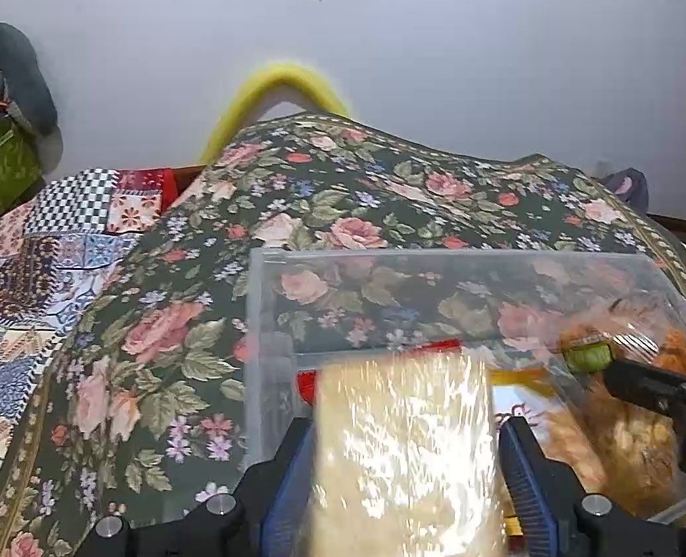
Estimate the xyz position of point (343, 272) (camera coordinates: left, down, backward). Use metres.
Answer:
(0.000, -0.003, -0.196)

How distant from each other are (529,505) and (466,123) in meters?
1.44

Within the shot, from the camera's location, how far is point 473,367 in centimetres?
11.1

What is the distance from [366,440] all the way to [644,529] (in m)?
0.07

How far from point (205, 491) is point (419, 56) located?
1.32m

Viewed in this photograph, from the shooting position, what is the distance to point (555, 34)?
1.07 metres

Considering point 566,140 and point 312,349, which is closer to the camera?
point 312,349

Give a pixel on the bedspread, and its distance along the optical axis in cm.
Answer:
[150,326], 26.3 cm

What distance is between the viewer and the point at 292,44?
1117mm

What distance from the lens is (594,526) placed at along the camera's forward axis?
0.179 ft

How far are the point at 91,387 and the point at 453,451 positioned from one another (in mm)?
260

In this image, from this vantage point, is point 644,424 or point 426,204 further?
point 426,204

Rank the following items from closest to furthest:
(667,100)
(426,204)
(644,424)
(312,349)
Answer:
(644,424) → (312,349) → (426,204) → (667,100)

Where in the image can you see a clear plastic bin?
(281, 320)

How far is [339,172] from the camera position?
16.97 inches

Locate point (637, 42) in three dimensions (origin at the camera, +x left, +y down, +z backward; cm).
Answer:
(-103.8, -95.5, -103.0)

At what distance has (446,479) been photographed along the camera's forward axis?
0.09m

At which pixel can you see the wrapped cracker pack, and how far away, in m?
(406, 477), 0.093 m

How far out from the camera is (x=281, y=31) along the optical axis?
1084 mm

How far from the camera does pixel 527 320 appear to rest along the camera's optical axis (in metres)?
0.24
